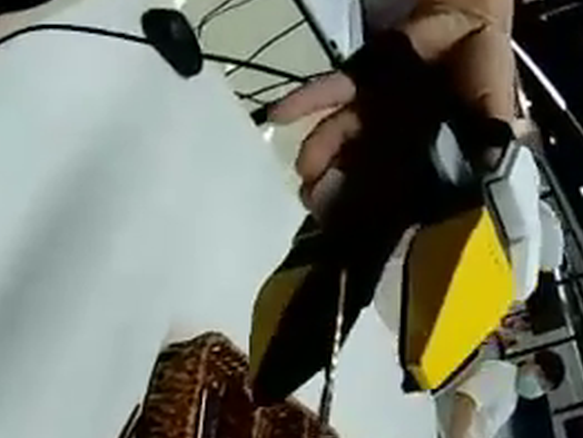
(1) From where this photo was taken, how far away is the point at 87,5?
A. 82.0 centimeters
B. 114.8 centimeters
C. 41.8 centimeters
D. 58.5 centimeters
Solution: C. 41.8 centimeters
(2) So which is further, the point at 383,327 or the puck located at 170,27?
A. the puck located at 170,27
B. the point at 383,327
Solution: B. the point at 383,327
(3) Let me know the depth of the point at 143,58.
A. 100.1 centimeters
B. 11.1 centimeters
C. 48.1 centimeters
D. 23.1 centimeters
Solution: C. 48.1 centimeters
